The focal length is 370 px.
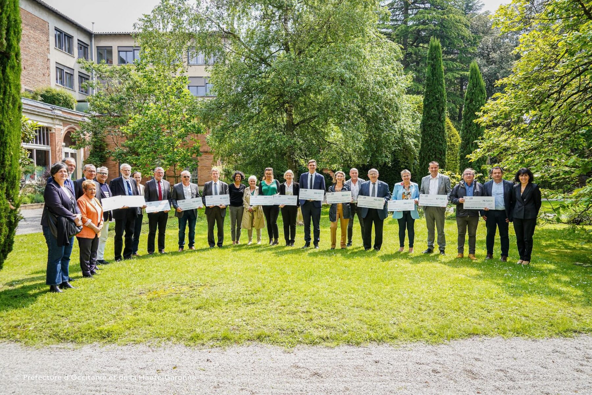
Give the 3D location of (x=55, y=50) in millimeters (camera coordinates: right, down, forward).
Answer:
(-25132, -15361, 39031)

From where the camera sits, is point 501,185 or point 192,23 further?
point 192,23

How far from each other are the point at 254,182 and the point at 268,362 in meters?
6.54

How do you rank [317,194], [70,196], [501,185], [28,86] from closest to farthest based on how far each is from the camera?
[70,196]
[501,185]
[317,194]
[28,86]

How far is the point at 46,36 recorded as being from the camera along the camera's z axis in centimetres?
3772

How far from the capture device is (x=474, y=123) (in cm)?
2014

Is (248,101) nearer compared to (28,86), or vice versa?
(248,101)

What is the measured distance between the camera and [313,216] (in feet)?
32.7

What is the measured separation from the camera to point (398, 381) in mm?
3768

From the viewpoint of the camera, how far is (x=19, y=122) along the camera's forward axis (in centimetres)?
769

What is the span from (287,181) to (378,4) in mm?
12253

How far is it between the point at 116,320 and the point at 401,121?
16.4 m

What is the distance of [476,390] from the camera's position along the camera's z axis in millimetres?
3625

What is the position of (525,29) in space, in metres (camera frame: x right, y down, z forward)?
(7.43, -5.45, 12.11)

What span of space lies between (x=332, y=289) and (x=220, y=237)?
466cm

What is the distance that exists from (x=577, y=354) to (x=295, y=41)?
16.2 metres

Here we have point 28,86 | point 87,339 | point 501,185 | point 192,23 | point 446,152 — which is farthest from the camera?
point 28,86

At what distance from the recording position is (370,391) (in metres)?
3.61

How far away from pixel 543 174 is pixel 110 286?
9657 millimetres

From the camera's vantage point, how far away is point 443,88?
67.9ft

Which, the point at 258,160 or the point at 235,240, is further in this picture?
the point at 258,160

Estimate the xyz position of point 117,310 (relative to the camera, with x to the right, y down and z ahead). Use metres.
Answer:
(-2.66, 1.68, 5.58)

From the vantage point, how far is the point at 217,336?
472 centimetres
